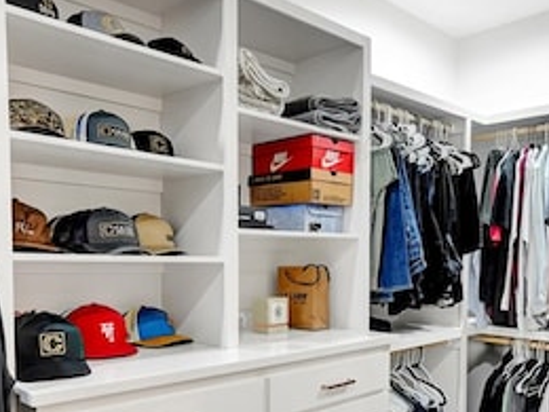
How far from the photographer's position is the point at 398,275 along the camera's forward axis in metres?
2.25

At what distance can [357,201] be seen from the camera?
2.19m

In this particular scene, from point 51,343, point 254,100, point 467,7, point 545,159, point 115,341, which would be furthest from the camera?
point 467,7

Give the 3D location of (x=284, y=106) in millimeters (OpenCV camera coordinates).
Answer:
(44, -339, 2165)

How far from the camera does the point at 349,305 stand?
2210mm

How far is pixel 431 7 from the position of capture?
3045 mm

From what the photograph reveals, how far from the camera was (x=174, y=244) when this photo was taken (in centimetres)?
192

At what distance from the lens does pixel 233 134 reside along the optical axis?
1.84m

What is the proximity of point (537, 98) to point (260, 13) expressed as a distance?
1.71 metres

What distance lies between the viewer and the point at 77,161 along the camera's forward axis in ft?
5.70

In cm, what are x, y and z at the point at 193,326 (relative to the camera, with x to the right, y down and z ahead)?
(-26, 40, 189)

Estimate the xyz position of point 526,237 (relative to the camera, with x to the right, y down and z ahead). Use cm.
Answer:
(112, 14, 252)

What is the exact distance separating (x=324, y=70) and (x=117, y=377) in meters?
1.48

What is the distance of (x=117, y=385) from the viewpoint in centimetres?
133

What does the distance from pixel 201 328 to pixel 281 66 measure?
3.80 ft

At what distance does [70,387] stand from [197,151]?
0.87 m

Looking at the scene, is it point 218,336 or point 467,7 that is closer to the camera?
point 218,336

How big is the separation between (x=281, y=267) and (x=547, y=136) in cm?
149

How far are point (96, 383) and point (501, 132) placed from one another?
93.0 inches

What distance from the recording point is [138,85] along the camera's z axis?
6.41 feet

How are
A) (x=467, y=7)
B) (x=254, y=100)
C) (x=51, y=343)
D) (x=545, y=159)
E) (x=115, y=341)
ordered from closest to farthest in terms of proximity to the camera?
(x=51, y=343) → (x=115, y=341) → (x=254, y=100) → (x=545, y=159) → (x=467, y=7)

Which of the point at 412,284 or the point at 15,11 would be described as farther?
the point at 412,284

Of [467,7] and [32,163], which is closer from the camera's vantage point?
[32,163]
